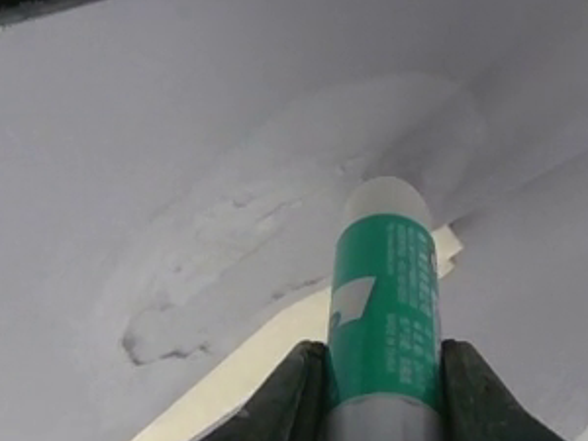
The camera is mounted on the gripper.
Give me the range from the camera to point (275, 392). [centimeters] 11.3
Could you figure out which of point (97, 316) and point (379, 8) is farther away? point (97, 316)
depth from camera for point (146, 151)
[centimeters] 18.9
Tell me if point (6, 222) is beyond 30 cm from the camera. no
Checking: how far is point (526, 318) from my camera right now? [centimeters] 19.8
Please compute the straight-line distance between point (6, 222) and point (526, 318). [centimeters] 12.1
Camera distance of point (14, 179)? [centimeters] 19.4
